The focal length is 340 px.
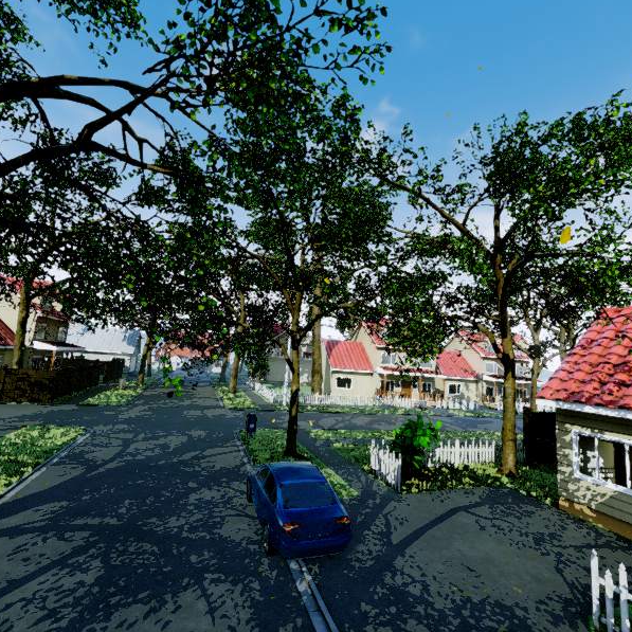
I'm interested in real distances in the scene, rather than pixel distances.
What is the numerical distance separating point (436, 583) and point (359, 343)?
118ft

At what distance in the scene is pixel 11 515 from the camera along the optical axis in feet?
26.2

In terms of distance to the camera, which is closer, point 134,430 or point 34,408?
point 134,430

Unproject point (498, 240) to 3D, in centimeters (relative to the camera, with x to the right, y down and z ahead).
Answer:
(765, -317, 1442)

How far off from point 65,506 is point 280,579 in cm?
612

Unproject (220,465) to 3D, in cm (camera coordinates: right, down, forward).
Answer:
(-364, 567, 1286)

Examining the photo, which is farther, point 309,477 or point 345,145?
point 345,145

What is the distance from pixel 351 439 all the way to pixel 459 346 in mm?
34616

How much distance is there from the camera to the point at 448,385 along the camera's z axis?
42895mm

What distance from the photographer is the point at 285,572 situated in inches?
268

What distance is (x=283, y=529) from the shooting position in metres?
6.71

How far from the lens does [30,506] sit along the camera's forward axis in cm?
847

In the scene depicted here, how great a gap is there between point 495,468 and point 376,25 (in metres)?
14.9

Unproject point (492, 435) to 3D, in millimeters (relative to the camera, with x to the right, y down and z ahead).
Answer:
(11827, 8020, 23152)

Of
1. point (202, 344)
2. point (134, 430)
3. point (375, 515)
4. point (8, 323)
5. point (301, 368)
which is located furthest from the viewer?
point (301, 368)

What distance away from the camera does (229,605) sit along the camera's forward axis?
5.75m

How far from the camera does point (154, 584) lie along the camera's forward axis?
238 inches

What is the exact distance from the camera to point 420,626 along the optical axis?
18.3 ft

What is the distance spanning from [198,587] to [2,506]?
244 inches

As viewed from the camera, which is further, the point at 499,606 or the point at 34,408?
the point at 34,408

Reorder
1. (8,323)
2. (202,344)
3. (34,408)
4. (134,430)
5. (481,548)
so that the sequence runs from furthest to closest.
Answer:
(8,323) → (34,408) → (134,430) → (202,344) → (481,548)

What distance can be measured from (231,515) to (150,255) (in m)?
6.99

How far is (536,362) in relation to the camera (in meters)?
24.9
